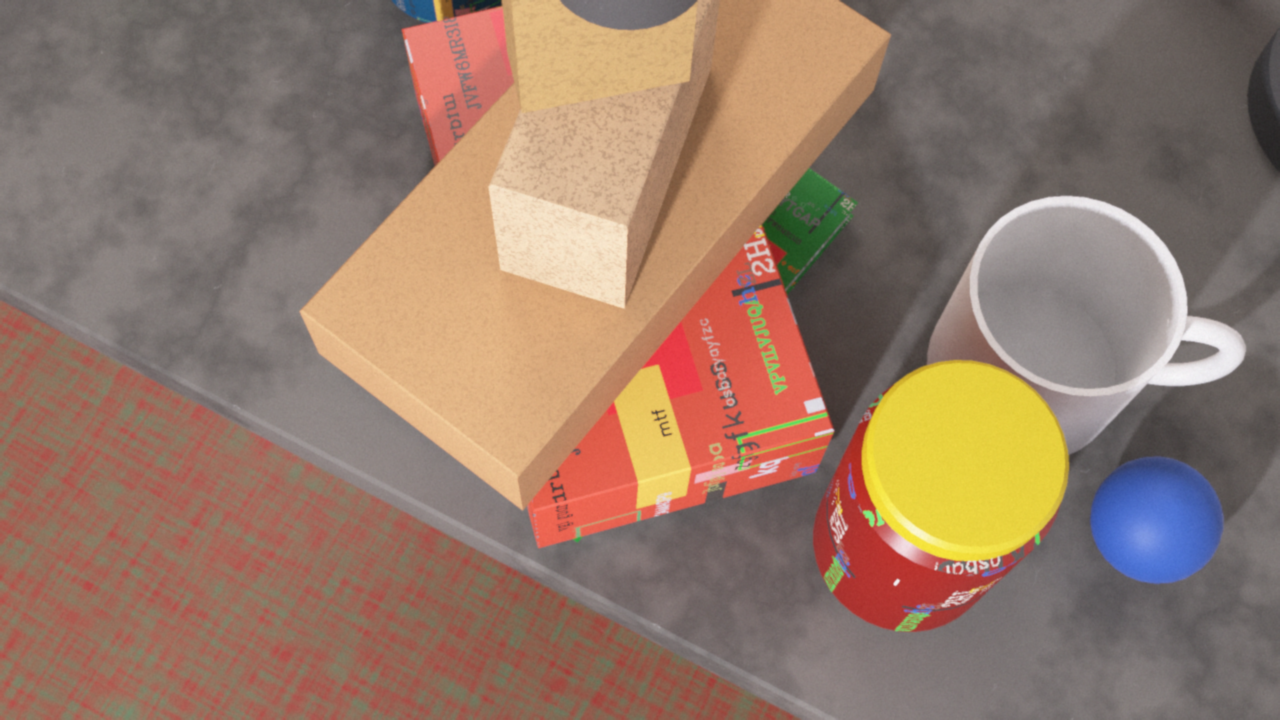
As far as I can tell, the ball at 1156,520 is 63.5 cm from the camera.
The real-world distance between the spot at pixel 55,654 and the box at 552,346 is approximately 112.0 cm.
The spot at pixel 55,654 is more remote from the camera than the box at 552,346 by 93.5 cm.
The camera is separated from the spot at pixel 63,672 by 151.2 cm.
